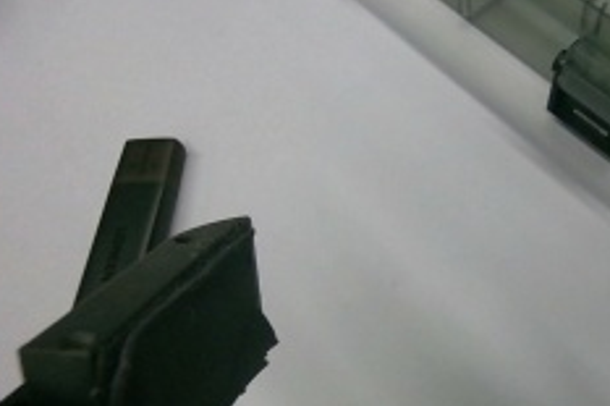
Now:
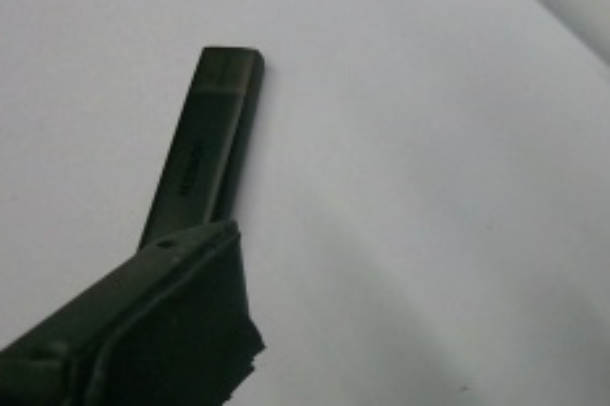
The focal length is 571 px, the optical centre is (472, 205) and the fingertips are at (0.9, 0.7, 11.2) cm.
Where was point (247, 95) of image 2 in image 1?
[166, 182]
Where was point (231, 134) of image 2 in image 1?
[151, 221]
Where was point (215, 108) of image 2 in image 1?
[137, 197]
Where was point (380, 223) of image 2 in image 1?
[295, 289]
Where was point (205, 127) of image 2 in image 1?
[127, 215]
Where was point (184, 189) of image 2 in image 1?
[106, 275]
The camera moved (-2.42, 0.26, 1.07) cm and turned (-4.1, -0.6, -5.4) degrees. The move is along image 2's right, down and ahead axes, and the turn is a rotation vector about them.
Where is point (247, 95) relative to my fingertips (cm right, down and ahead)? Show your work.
In image 1: (166, 182)
Lens distortion: small
With the camera's turn undone = (166, 182) rotated by (4.1, 0.6, 5.4) degrees = (177, 113)
Shift in x = 177 - 247 = -70 px
Pixels from centre = 177 - 472 = -295 px
Depth = (focal length · move right - pixels from centre · move ahead) / shift = (571 · (-2.42) - (-295) · 1.07) / (-70) = (-1381.82 - (-315.65)) / (-70) = -1066.17 / (-70) = 15.2 cm
Right of the camera = (x - centre x) · depth / focal length = (247 - 472) · 15.2 / 571 = -6.0 cm
Down from the camera = (y - centre y) · depth / focal length = (95 - 205) · 15.2 / 571 = -2.9 cm
Offset = (right, down, depth) - fingertips = (-6.0, -2.9, 15.2) - (0.9, 0.7, 11.2) = (-6.9, -3.6, 4.0) cm
Between the fingers? no
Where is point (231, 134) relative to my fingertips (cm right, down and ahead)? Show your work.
In image 1: (151, 221)
Lens distortion: small
With the camera's turn undone = (151, 221) rotated by (4.1, 0.6, 5.4) degrees = (160, 150)
Shift in x = 160 - 231 = -71 px
Pixels from centre = 160 - 472 = -312 px
Depth = (focal length · move right - pixels from centre · move ahead) / shift = (571 · (-2.42) - (-312) · 1.07) / (-71) = (-1381.82 - (-333.84)) / (-71) = -1047.98 / (-71) = 14.8 cm
Right of the camera = (x - centre x) · depth / focal length = (231 - 472) · 14.8 / 571 = -6.2 cm
Down from the camera = (y - centre y) · depth / focal length = (134 - 205) · 14.8 / 571 = -1.8 cm
Offset = (right, down, depth) - fingertips = (-6.2, -1.8, 14.8) - (0.9, 0.7, 11.2) = (-7.1, -2.5, 3.6) cm
Between the fingers? no
